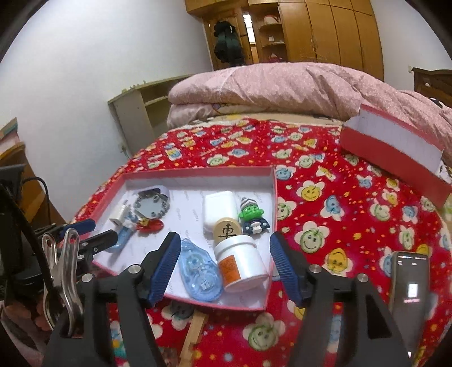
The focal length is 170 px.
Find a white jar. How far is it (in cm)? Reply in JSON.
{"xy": [243, 272], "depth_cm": 12.6}
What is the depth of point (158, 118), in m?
1.523
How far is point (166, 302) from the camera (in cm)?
15.0
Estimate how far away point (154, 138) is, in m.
1.279
